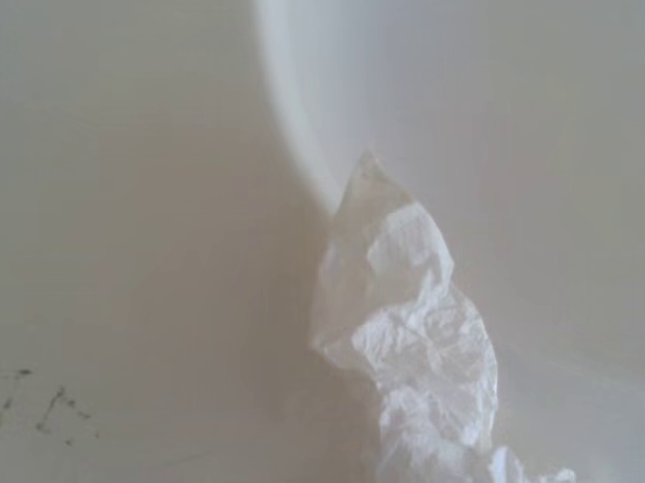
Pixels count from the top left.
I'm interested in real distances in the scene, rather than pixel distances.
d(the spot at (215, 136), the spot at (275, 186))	2.1 centimeters
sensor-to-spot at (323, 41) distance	20.6 centimeters
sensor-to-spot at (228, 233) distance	18.5 centimeters
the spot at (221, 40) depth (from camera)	19.2 centimeters
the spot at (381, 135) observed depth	20.9 centimeters
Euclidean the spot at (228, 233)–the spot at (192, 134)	2.8 centimeters
